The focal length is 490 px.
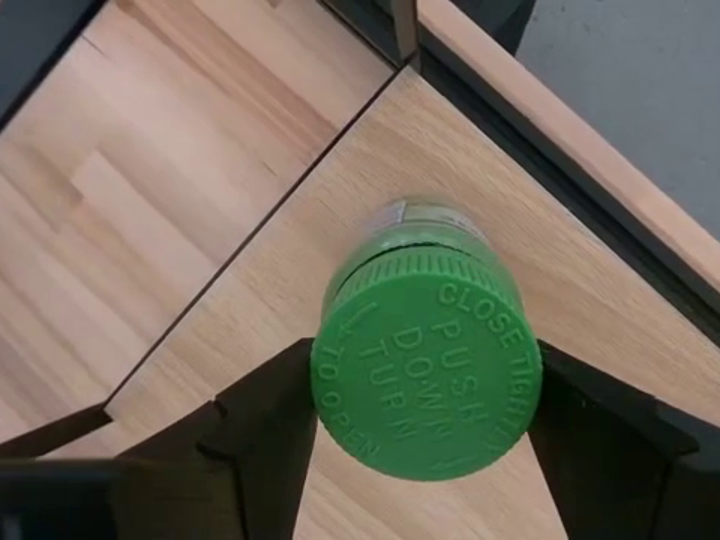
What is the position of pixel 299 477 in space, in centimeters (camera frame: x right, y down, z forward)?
(-1.1, 3.8, 8.8)

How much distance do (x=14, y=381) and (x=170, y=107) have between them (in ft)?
0.58

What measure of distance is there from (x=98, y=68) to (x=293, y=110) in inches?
4.36

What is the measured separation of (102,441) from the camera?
261 mm

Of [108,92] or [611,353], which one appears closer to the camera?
[611,353]

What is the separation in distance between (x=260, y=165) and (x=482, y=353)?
0.19 metres

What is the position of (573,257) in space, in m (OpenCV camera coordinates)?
(0.083, -0.005, 0.184)

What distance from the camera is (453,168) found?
0.19 m

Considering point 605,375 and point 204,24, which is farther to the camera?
point 204,24

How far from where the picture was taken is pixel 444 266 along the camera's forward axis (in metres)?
0.09

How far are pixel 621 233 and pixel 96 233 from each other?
0.26m

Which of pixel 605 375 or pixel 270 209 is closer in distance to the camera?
pixel 605 375

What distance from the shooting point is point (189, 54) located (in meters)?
0.26

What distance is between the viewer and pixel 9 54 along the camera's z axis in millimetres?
69

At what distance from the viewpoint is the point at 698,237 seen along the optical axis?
8.21 inches

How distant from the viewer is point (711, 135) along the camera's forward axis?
0.92 m

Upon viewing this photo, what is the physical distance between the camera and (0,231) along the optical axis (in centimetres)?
27.7

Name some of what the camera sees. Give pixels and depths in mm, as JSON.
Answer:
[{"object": "green-capped bottle", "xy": [425, 381], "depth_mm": 94}]
